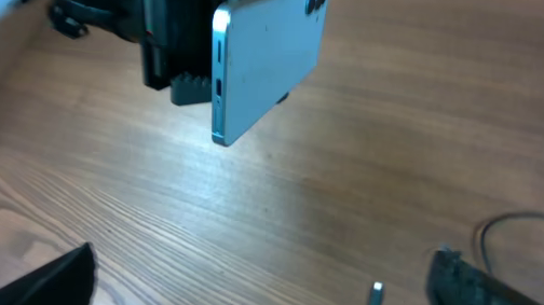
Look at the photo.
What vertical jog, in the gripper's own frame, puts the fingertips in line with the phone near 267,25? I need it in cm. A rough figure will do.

up: 5

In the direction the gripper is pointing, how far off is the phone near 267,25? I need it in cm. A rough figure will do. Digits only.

12

